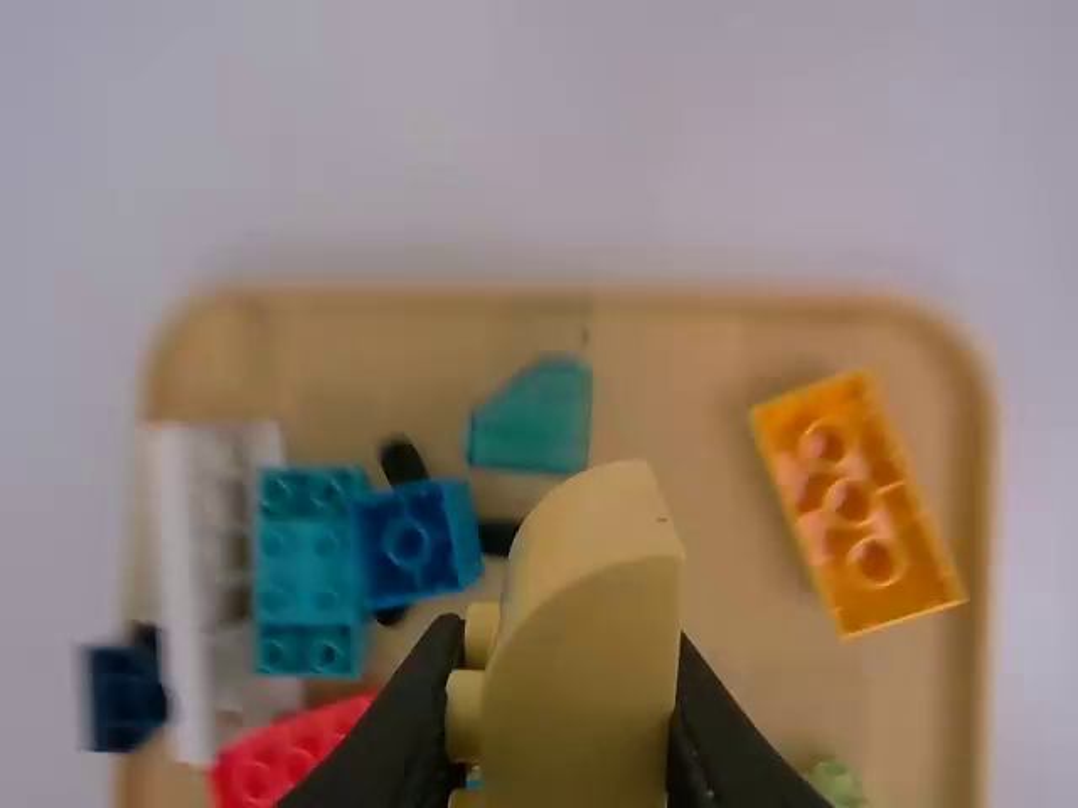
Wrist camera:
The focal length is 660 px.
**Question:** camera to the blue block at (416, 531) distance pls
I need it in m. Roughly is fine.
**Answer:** Approx. 0.19 metres

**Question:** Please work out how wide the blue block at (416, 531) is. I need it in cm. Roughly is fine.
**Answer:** Approx. 4 centimetres

